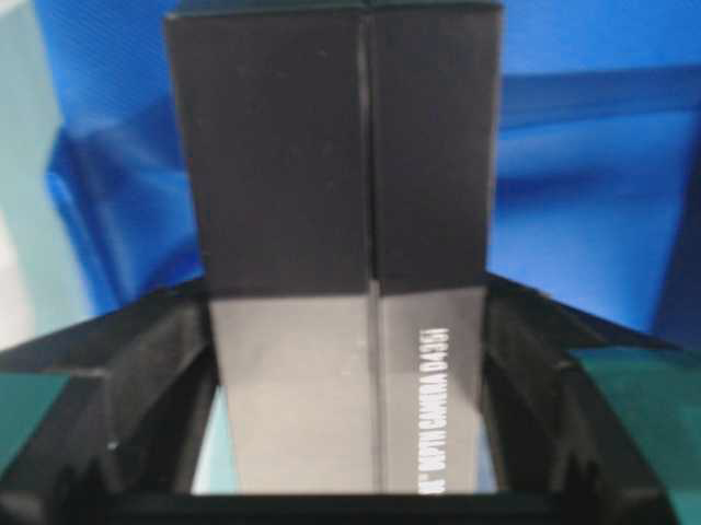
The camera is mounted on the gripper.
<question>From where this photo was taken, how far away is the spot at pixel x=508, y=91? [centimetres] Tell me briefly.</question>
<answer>Roughly 20.6 cm from the viewpoint.</answer>
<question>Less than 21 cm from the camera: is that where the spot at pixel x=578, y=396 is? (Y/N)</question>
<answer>Y.</answer>
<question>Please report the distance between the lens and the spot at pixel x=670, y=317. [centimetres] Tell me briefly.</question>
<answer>Roughly 23.6 cm from the viewpoint.</answer>
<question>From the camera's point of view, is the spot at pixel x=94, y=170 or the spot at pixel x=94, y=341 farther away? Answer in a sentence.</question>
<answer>The spot at pixel x=94, y=170 is the more distant one.</answer>
